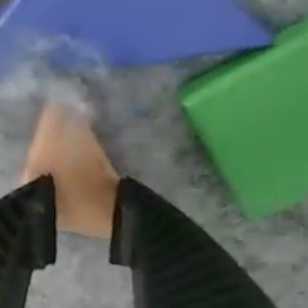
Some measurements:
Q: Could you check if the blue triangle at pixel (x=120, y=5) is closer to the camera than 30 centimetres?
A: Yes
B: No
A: A: Yes
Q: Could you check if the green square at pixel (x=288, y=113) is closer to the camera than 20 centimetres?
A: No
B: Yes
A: B: Yes
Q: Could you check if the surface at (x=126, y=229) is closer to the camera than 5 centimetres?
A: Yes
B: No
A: B: No
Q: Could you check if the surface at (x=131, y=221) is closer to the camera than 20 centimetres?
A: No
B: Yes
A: B: Yes
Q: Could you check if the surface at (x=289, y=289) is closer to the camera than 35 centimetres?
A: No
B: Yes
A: B: Yes
